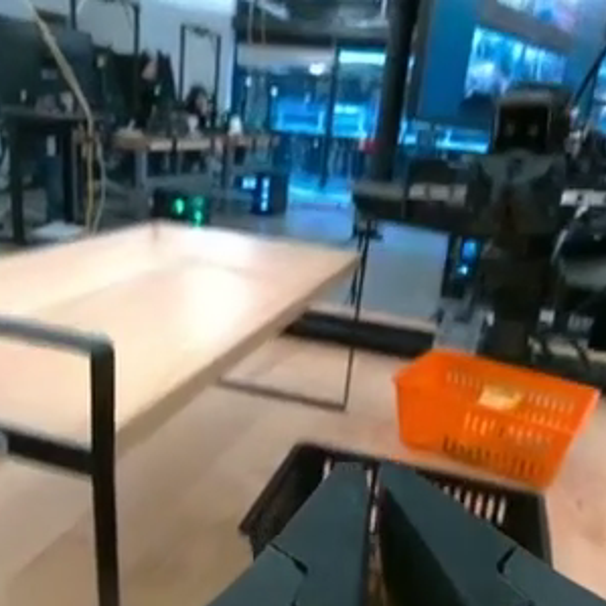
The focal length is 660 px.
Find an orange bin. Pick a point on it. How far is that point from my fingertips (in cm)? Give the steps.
Where the fingertips would meet: pixel (368, 486), depth: about 11.0 cm
Orange bin: pixel (493, 414), depth: about 52.2 cm
Ahead = object depth - fingertip depth = 52.2 - 11.0 = 41.2 cm
Right of the fingertips: about 13.8 cm
Down from the fingertips: about 1.5 cm
Distance = sqrt(ahead^2 + right^2 + down^2) = sqrt(41.2^2 + 13.8^2 + 1.5^2) = 43.5 cm
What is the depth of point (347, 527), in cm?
8.0
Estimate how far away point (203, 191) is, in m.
4.059
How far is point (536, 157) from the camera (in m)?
0.527
